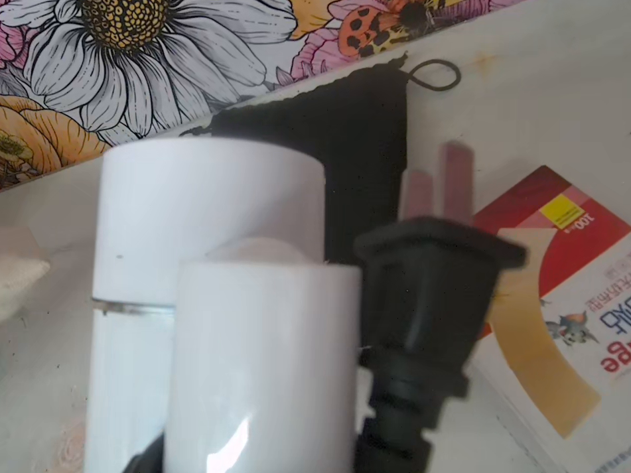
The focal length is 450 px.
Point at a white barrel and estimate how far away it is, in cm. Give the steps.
Location: (259, 427)
Edge pixels: (168, 415), (353, 424)
Span in pixels = √((353 − 168)² + (424 − 415)²) = 185 px
Actual span ≈ 3.0 cm
Depth = focal length × actual span ÷ span in pixels = 450 × 3.0 ÷ 185 = 7.3 cm
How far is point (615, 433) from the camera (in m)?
0.19
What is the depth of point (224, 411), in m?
0.07
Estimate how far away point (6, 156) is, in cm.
62.0
